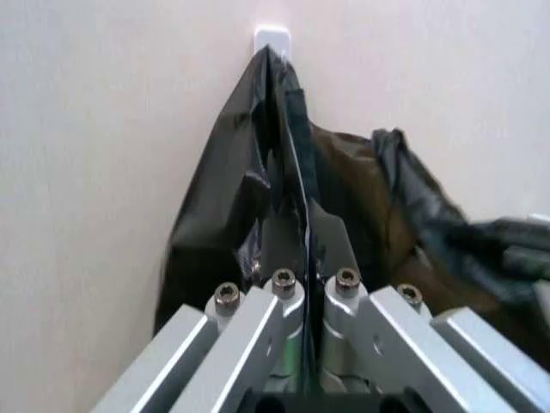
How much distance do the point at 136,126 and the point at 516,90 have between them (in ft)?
2.344

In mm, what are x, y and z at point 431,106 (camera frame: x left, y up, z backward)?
(-281, 137, -493)

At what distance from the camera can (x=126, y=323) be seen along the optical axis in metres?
0.356

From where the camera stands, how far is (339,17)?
403mm

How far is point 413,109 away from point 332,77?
169 millimetres

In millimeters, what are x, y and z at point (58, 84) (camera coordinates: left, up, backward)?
(231, 99, -293)

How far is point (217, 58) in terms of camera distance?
35.0 centimetres

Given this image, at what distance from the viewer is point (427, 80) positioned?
48.0cm

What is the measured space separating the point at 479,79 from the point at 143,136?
1.944 feet

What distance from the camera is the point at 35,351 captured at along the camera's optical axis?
0.323 m

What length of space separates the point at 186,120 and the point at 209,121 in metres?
0.029

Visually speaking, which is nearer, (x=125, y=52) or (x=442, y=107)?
(x=125, y=52)

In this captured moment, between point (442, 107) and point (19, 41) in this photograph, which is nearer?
point (19, 41)

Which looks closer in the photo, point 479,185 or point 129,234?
point 129,234

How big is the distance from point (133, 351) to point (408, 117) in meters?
0.504

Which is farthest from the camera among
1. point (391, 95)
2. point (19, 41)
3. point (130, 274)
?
point (391, 95)

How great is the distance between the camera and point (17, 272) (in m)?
0.305

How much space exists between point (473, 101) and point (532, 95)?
178 millimetres

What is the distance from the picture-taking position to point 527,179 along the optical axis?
626mm

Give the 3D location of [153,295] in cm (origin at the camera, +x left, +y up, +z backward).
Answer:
(15.9, -8.5, -36.4)

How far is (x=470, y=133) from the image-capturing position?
54.0 centimetres

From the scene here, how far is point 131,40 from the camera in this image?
0.312 meters

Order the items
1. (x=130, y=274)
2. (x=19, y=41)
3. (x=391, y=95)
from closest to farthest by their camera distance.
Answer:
(x=19, y=41), (x=130, y=274), (x=391, y=95)
